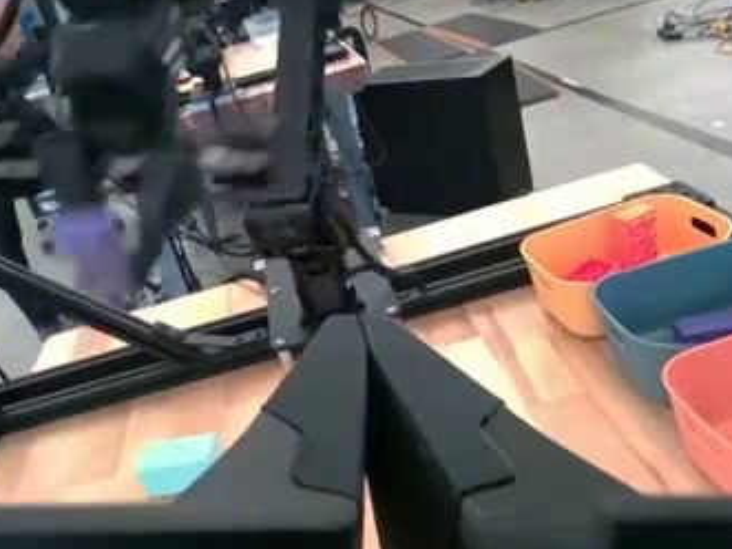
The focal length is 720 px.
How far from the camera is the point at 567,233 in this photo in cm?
64.1

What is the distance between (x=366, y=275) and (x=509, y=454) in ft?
2.067

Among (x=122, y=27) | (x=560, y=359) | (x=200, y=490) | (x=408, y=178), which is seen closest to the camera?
(x=200, y=490)

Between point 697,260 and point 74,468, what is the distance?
0.529 m

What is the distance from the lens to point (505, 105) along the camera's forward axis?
2.589 metres

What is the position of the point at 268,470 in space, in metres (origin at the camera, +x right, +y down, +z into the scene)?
(-0.009, 0.017, 0.062)

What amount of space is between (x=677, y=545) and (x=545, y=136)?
3.456m

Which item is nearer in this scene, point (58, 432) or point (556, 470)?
point (556, 470)

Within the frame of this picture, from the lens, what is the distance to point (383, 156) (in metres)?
2.764

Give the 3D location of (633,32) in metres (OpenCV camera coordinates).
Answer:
(1.661, -1.518, 4.504)

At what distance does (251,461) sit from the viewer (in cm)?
6.3

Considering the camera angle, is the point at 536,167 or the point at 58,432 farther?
the point at 536,167

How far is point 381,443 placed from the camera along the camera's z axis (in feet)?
0.276

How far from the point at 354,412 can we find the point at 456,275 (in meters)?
0.653

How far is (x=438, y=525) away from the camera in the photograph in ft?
0.220

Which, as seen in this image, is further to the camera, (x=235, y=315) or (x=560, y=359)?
(x=235, y=315)

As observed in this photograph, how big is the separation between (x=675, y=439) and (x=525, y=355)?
13.8 centimetres

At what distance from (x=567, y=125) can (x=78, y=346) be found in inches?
118.15

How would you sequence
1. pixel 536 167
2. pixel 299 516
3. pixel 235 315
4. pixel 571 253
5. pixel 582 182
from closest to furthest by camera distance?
1. pixel 299 516
2. pixel 571 253
3. pixel 235 315
4. pixel 582 182
5. pixel 536 167

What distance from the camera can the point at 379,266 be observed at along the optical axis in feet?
2.317

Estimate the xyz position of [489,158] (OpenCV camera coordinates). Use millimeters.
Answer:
(433, -417, 2561)

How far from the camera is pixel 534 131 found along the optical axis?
133.36 inches

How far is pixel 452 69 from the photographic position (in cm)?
258.6
